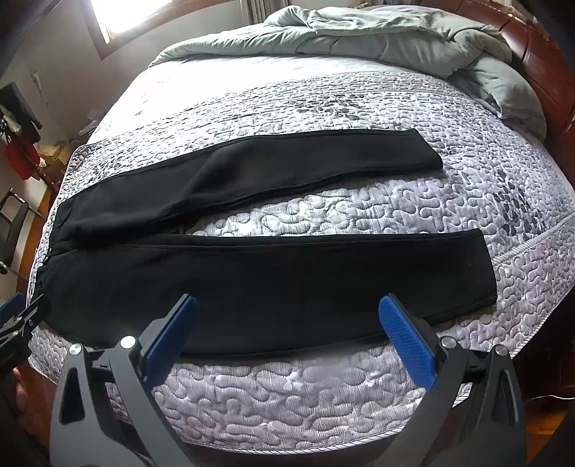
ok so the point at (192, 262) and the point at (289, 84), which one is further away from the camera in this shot The point at (289, 84) is deeper.
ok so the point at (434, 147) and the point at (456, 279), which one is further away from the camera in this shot The point at (434, 147) is deeper.
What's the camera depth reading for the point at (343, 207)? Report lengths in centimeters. The point at (343, 207) sits about 28.4 cm away.
